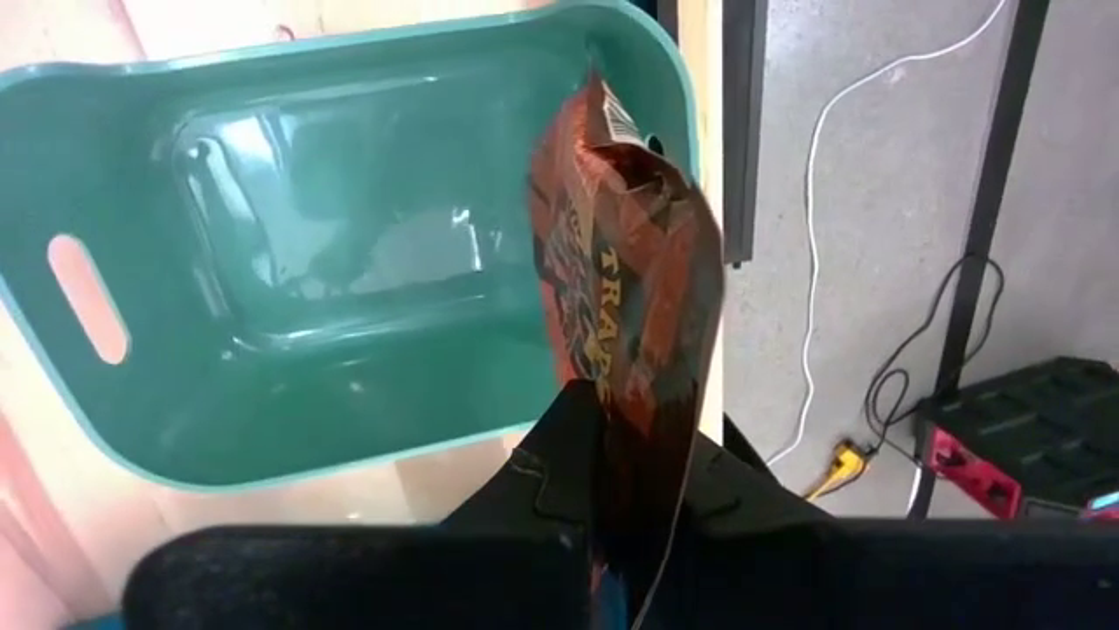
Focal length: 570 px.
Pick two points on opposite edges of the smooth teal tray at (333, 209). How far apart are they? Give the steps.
Real size ≈ 10.6 cm
Edge pixels: (327, 37), (377, 458)
Size in the image = √((377 - 327)² + (458 - 37)²) = 424 px
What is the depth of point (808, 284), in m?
1.28
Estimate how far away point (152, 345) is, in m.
0.15
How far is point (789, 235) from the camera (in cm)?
121.8
